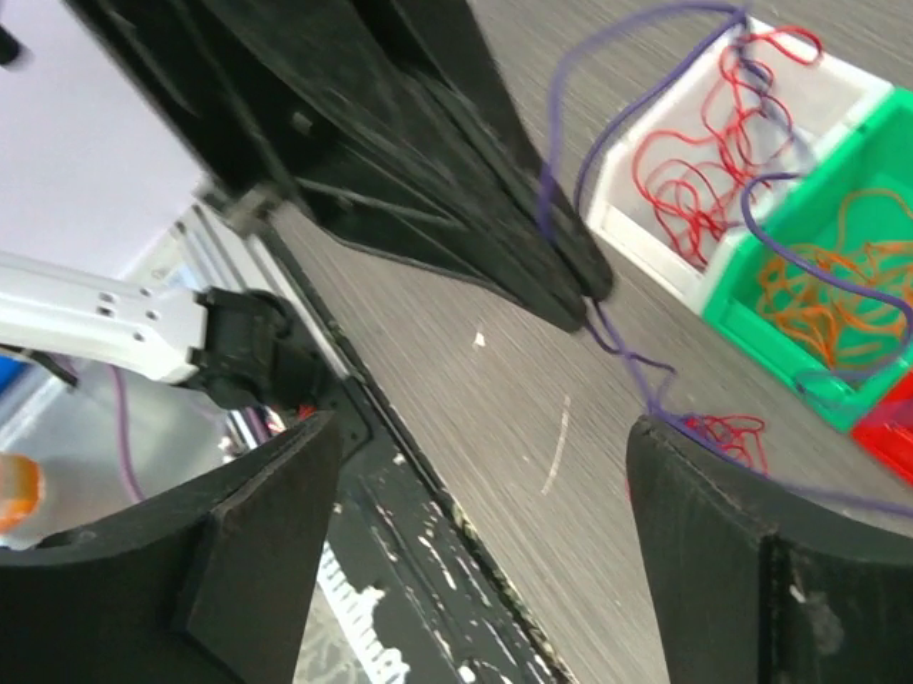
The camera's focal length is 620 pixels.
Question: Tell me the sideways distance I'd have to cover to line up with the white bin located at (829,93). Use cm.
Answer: 23.2 cm right

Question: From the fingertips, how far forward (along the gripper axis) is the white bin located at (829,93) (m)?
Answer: 0.315 m

